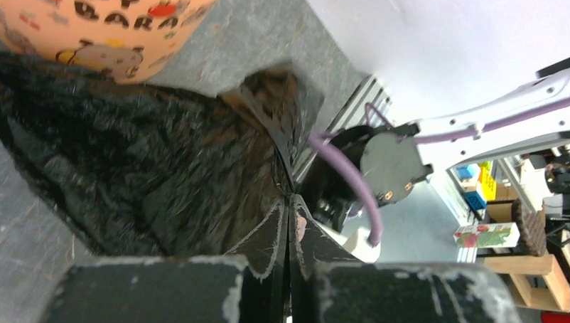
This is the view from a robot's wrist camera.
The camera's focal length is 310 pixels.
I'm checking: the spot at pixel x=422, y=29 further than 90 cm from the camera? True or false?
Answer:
False.
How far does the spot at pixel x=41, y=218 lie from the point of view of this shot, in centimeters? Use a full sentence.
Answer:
Along the camera's viewing axis, the spot at pixel x=41, y=218 is 31.7 cm out.
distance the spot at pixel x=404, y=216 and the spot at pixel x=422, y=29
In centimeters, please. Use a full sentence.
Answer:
The 3D distance between the spot at pixel x=404, y=216 and the spot at pixel x=422, y=29 comes to 40.3 cm.
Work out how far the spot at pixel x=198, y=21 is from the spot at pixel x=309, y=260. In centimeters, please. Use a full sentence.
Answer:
The real-world distance between the spot at pixel x=198, y=21 and the spot at pixel x=309, y=260 is approximately 30.5 cm.
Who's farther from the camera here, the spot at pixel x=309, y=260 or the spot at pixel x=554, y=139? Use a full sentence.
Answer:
Of the spot at pixel x=309, y=260 and the spot at pixel x=554, y=139, the camera is farther from the spot at pixel x=554, y=139.
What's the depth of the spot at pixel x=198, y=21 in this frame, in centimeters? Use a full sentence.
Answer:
The range from the camera to the spot at pixel x=198, y=21 is 31.2 cm.
